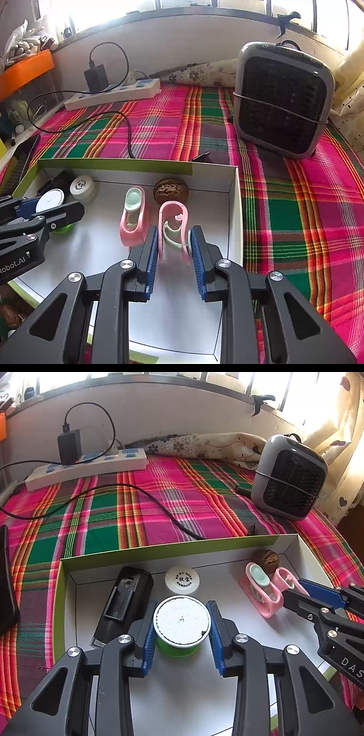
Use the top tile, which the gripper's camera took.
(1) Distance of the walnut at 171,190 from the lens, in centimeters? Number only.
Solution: 13.9
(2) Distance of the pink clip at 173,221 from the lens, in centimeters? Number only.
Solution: 12.9
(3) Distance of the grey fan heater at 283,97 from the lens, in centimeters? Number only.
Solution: 14.4
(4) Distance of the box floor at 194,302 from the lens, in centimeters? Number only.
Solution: 10.1
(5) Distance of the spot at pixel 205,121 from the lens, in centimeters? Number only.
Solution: 25.3
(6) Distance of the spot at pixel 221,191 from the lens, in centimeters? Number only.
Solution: 16.1
